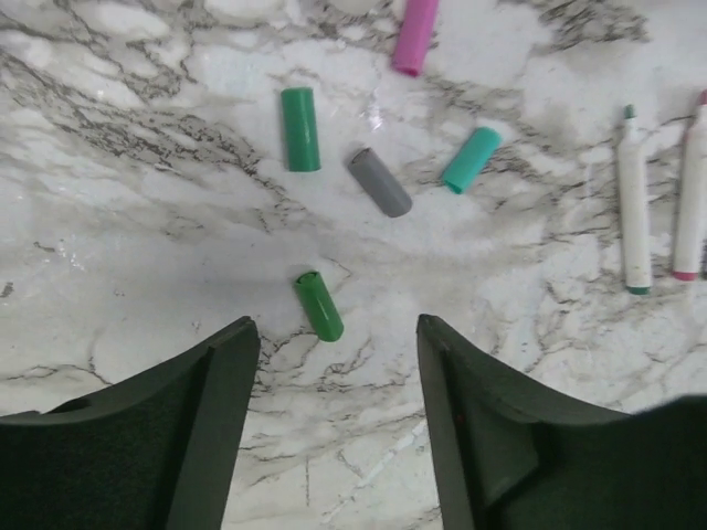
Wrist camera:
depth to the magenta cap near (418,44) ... 16.8 centimeters.
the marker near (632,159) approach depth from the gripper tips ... 10.9 centimeters.
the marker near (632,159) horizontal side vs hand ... Right.
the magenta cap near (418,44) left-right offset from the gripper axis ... 3.2 centimeters right.
